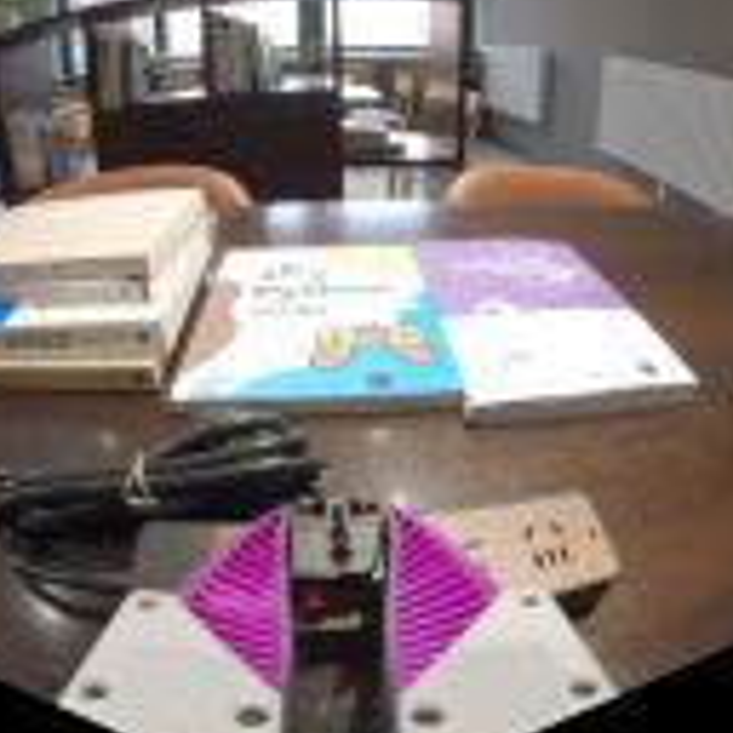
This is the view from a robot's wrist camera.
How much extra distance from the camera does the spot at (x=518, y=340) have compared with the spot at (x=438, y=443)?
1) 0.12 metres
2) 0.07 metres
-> 2)
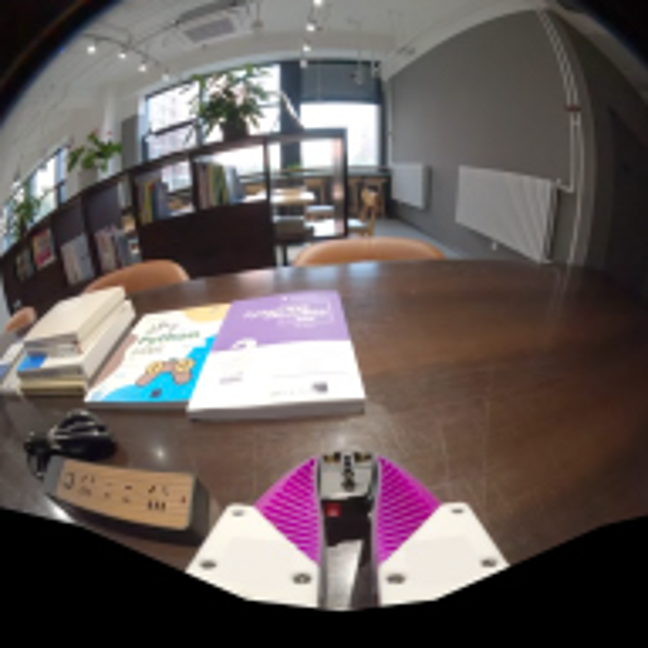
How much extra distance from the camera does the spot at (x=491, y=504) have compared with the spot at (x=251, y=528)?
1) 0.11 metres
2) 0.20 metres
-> 1)
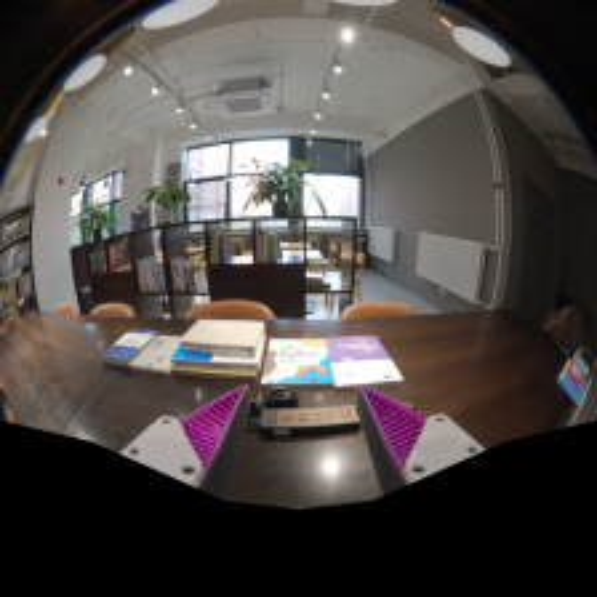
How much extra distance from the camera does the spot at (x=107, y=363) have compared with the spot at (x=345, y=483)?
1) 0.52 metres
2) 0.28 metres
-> 2)
